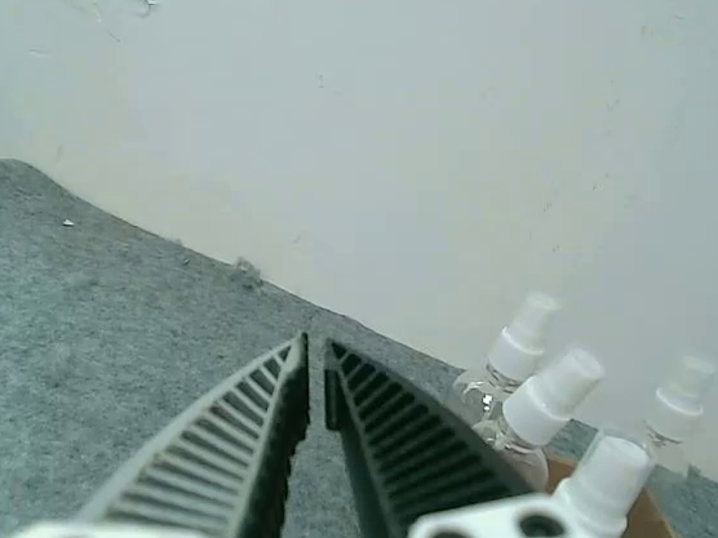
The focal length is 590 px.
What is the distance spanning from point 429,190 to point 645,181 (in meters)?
0.157

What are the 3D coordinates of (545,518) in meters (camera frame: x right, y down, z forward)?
(0.024, 0.031, 0.075)

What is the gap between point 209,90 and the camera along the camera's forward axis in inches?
18.59

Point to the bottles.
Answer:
(550,399)

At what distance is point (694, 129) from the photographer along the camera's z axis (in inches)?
15.83

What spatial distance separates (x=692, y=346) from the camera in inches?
18.23

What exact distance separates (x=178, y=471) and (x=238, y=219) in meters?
0.427

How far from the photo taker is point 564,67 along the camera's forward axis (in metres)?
0.405

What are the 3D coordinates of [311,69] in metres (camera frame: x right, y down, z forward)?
(-0.036, -0.154, 0.447)

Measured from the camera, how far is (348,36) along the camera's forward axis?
43.0 centimetres

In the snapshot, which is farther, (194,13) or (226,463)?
(194,13)

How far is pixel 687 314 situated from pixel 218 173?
39.2 centimetres

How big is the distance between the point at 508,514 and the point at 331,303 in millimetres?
444

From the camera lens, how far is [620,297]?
1.512ft

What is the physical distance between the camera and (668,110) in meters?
0.401

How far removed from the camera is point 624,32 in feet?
1.273

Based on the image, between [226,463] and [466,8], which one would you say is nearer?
[226,463]
